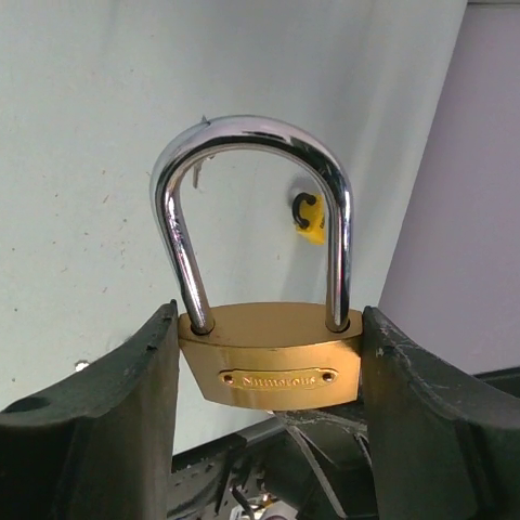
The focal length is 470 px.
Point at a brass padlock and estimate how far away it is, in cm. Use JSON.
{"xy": [272, 356], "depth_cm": 13.2}
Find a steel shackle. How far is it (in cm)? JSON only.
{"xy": [234, 132], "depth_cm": 9.3}
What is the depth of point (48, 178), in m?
0.26
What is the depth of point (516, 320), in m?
0.74
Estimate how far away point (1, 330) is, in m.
0.26
